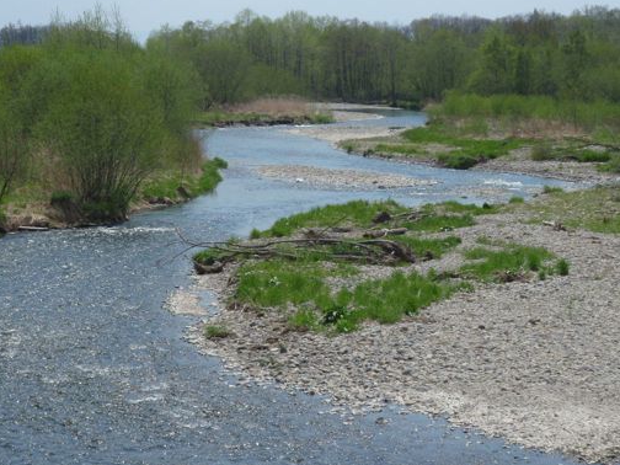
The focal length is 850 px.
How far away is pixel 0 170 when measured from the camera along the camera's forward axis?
146 ft

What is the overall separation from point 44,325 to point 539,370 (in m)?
13.5

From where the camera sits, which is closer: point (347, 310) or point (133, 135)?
point (347, 310)

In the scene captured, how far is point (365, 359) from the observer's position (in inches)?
799

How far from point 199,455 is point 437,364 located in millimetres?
6471

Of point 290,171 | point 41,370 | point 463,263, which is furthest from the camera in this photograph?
point 290,171

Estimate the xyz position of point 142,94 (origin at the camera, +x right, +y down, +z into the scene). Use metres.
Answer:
(-10.03, -8.26, 50.66)

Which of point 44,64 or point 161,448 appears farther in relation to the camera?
point 44,64

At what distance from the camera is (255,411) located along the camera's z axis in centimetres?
1778

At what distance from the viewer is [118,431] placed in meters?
16.8

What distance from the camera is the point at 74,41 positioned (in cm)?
7386

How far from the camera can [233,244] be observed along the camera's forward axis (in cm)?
3321

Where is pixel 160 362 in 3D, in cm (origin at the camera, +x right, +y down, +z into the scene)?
(-367, 318, 2100)

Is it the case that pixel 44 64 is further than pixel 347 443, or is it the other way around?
pixel 44 64

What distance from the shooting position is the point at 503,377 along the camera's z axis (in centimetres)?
1875

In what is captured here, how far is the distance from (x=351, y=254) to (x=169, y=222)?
1470cm

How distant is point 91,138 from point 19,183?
5.47 meters

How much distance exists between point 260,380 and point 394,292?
6.67 m

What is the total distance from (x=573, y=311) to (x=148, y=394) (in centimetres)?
1155

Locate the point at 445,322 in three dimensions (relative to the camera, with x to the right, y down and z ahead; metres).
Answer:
(3.58, 2.38, 22.54)

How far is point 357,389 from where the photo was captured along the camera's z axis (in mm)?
18703

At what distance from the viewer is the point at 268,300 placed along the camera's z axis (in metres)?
25.2

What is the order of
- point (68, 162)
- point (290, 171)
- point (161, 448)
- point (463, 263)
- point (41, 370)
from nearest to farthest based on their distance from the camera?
point (161, 448)
point (41, 370)
point (463, 263)
point (68, 162)
point (290, 171)
